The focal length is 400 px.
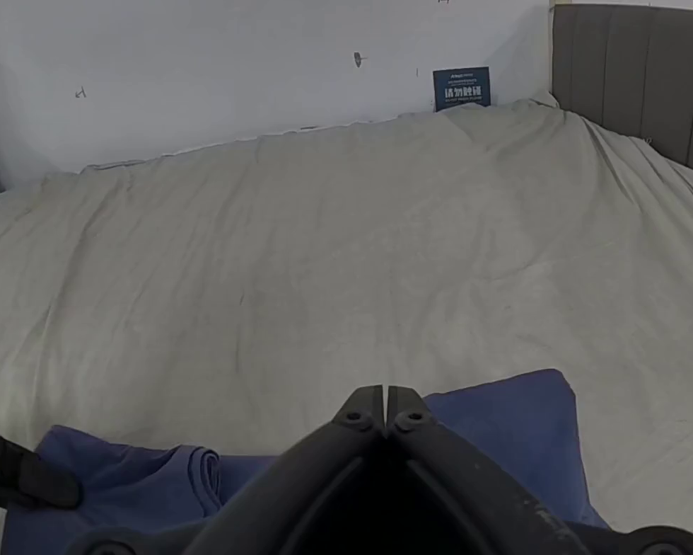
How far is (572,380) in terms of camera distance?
1.023ft

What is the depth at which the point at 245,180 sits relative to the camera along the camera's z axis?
80.8cm

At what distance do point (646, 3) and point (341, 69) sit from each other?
1059mm

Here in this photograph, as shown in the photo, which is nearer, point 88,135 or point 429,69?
point 429,69

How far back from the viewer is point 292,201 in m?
0.68

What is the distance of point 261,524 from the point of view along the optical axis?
0.06 metres

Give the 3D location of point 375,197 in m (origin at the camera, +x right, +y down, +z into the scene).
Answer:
(0.045, -0.127, 0.633)

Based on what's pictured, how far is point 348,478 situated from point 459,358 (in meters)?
0.30

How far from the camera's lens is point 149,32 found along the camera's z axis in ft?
3.27

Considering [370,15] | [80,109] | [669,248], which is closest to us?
[669,248]

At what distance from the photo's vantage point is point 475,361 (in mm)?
355

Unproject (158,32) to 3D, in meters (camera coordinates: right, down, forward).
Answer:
(-0.605, -0.718, 0.999)

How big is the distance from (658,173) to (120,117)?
1484 millimetres

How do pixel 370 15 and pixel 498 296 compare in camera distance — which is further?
pixel 370 15

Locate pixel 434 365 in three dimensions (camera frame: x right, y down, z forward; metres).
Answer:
(0.079, 0.083, 0.362)

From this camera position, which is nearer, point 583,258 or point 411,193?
point 583,258

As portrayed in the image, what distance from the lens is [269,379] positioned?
382mm

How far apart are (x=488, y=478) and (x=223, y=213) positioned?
2.217 feet

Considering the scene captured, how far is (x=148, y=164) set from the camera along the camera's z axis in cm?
104.7

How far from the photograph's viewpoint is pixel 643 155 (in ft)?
1.75

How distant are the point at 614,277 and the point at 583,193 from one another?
7.67 inches

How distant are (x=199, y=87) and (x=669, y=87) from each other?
1.22 metres

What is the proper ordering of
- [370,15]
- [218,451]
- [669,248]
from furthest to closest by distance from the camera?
1. [370,15]
2. [669,248]
3. [218,451]
